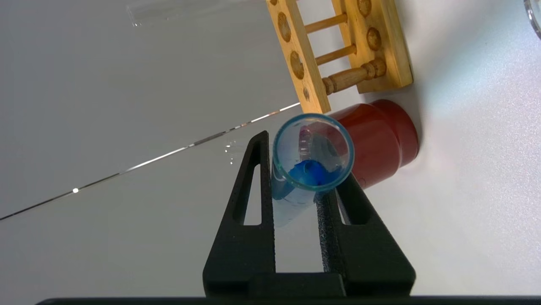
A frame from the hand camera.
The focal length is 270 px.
### which of the surface at <70, 94> and the surface at <517, 66> does the camera see from farther away
The surface at <70, 94>.

### How far from the camera would you say the surface at <363, 168> is? A rough figure will do. Spell it out.
Twenty-three centimetres.

### What depth would a depth sensor at the camera report for the surface at <128, 219>? A rough figure will do. Spell it out.
Forty centimetres.

### I want to know how far the surface at <485, 152> is from the surface at <517, 66>. A rough figure will do. Spell it out.
Six centimetres.

### Tell me how far into the scene the surface at <30, 54> sits, measured from the camera. A rough figure will do. Spell it out.
Thirty-four centimetres.

### Quick check: how far is the surface at <363, 168> from the surface at <30, 54>? A rough figure will do. Spell it out.
Forty-two centimetres.

### what is distance of the surface at <439, 49> to the camera
A rough figure will do. Spell it out.
Nineteen centimetres.

### How far do you reckon the surface at <70, 94> is from the surface at <439, 49>? A rough figure will do. Spell it out.
Forty-two centimetres.

